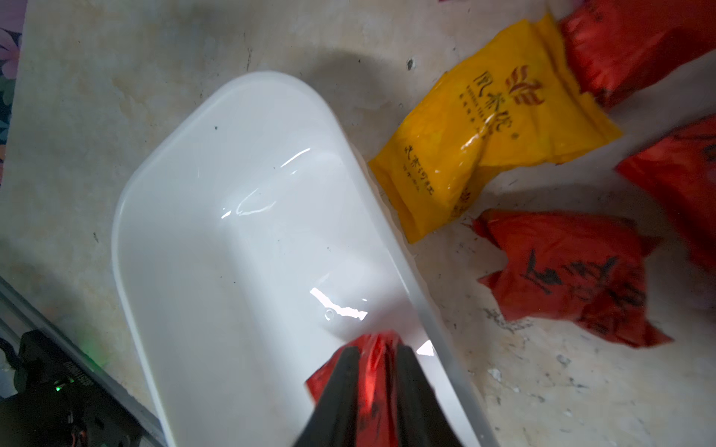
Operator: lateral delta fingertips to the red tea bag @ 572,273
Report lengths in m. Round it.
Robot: 0.08 meters right.
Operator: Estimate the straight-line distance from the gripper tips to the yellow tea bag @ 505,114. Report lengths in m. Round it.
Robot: About 0.11 meters.
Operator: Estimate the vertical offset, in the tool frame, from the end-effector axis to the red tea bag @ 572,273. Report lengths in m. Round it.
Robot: 0.03 meters up.
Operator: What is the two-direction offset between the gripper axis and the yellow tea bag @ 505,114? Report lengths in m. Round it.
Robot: 0.06 meters right, then 0.08 meters up.
